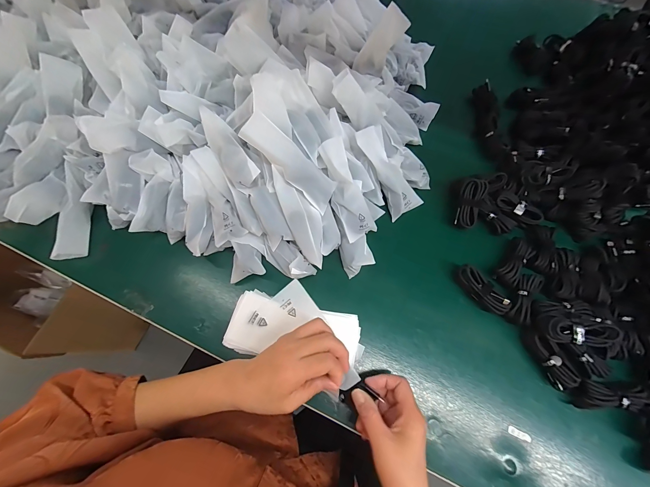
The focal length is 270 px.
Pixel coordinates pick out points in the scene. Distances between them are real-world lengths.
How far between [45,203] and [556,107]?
2.853ft

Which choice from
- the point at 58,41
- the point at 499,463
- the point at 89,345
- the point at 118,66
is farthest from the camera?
the point at 89,345

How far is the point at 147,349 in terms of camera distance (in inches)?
41.34

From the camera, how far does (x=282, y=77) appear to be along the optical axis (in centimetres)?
39.0

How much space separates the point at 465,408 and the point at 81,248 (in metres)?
0.602

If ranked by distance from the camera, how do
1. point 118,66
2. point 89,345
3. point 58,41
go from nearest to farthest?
point 118,66 < point 58,41 < point 89,345

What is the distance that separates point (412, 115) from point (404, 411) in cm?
47.0

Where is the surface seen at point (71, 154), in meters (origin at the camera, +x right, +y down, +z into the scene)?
(-0.400, -0.140, 0.433)

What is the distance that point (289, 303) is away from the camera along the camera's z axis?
15.29 inches

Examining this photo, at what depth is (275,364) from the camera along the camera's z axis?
291mm

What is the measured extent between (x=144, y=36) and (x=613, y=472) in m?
0.917

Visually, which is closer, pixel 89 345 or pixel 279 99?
pixel 279 99

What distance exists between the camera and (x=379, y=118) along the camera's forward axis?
424mm

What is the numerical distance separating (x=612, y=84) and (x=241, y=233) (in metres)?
0.670

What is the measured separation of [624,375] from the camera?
0.360 m

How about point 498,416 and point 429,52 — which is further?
point 429,52

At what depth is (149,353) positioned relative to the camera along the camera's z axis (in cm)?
104.1

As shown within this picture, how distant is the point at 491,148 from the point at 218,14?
55.5 centimetres

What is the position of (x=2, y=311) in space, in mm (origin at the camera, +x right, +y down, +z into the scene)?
(-1067, 224, 905)

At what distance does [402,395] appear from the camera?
31.1cm

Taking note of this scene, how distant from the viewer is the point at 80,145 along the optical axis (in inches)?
16.22

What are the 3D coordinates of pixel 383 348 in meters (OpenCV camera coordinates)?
(0.082, 0.148, 0.385)

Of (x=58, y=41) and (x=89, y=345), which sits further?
(x=89, y=345)
